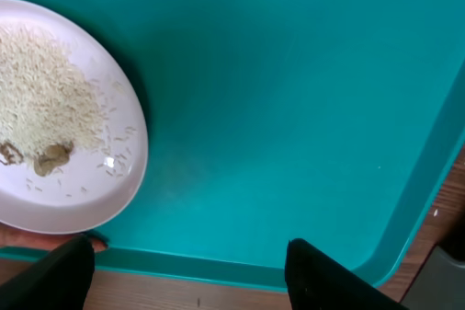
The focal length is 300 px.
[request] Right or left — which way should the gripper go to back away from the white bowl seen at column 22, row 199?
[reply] right
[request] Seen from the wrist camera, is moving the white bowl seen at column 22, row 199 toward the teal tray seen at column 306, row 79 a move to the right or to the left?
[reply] right
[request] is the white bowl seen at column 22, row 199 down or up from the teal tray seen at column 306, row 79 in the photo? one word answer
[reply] down
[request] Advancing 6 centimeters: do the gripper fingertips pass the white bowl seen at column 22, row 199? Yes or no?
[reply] no
